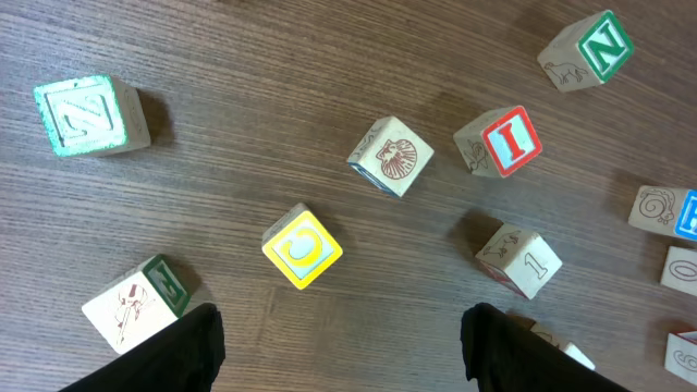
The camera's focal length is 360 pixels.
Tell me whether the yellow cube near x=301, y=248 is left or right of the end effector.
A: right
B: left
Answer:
B
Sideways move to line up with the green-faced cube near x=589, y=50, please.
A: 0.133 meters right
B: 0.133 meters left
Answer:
A
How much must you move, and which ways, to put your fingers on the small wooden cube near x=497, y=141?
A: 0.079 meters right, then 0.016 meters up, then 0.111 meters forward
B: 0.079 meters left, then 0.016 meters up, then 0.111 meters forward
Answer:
A
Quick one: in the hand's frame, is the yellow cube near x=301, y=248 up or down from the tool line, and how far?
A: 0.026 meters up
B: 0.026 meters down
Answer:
B
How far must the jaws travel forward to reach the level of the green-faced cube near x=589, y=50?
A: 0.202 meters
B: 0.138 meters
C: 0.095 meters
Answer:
B
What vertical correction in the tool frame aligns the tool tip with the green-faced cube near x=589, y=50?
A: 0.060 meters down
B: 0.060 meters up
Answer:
B
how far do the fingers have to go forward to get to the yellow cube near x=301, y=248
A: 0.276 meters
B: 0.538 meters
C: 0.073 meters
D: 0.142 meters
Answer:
C
